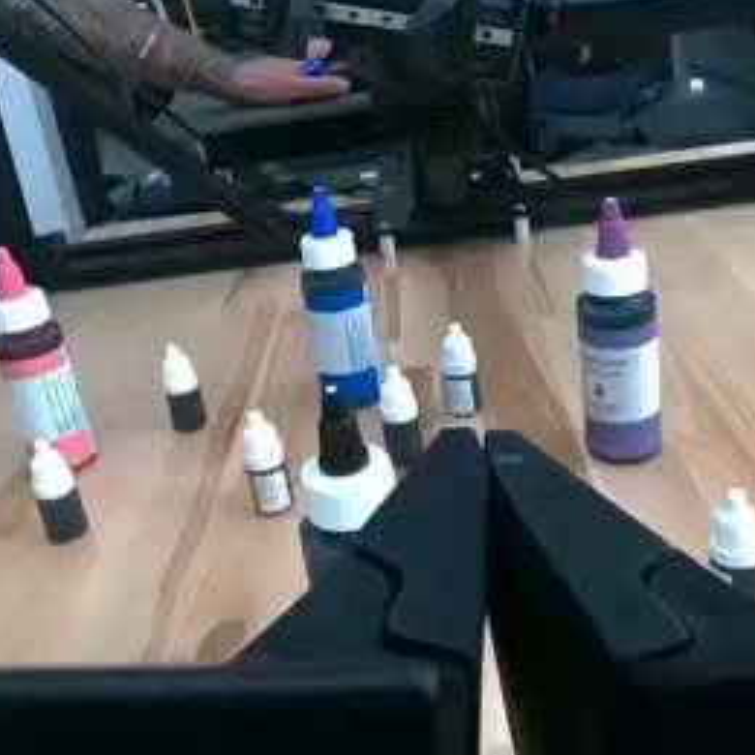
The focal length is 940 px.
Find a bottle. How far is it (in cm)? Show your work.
Position in the image: (619, 332)
Opposite edges: (614, 201), (622, 459)
Span in pixels = sqrt((622 - 614)^2 + (459 - 201)^2) = 258 px
Real span: about 11.6 cm
Distance from the camera = focal length * real span / span in pixels = 940 * 11.6 / 258 = 42.3 cm
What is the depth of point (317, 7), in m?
0.565
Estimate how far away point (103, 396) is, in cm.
54.0
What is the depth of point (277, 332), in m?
0.588
